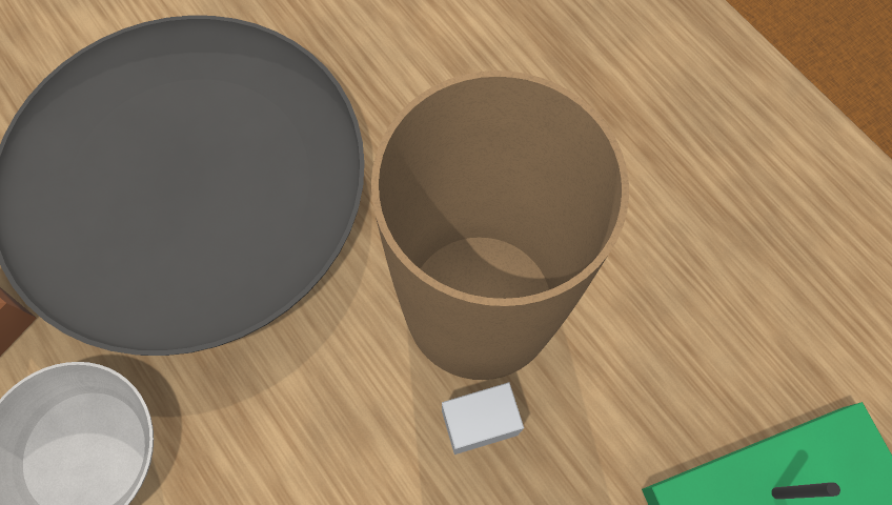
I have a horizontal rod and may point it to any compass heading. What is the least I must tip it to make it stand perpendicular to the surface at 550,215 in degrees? 2°
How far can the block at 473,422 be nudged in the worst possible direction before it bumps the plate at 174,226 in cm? 9.4 centimetres
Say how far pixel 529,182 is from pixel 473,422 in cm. 11.9 centimetres
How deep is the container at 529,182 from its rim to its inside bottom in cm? 16.2 centimetres
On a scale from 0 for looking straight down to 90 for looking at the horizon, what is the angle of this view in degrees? 19°
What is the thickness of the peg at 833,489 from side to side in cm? 0.6 centimetres
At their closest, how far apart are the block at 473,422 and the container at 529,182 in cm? 0.7 centimetres
